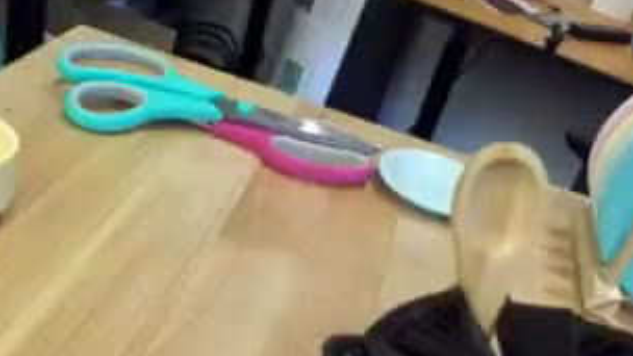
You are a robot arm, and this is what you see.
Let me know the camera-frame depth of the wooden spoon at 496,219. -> 193 millimeters
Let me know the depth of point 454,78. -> 2134 millimeters
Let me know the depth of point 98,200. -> 394 millimeters
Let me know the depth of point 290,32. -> 2073 millimeters
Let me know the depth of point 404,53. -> 2181 millimeters
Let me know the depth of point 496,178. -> 194 millimeters
